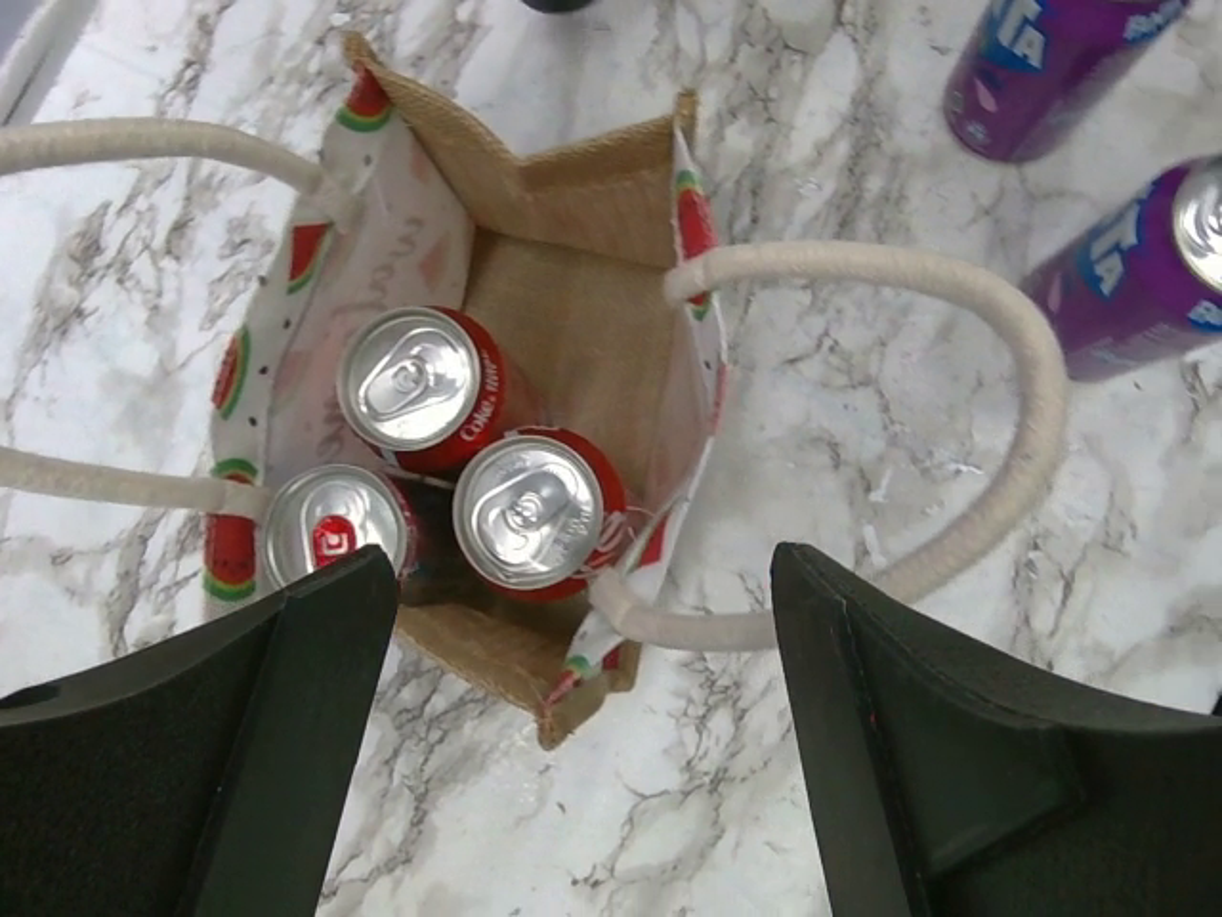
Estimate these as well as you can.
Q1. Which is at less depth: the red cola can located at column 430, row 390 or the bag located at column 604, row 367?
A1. the red cola can

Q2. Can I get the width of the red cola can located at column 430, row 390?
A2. 6.0 cm

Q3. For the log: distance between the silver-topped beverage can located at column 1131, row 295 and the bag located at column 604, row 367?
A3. 22.5 cm

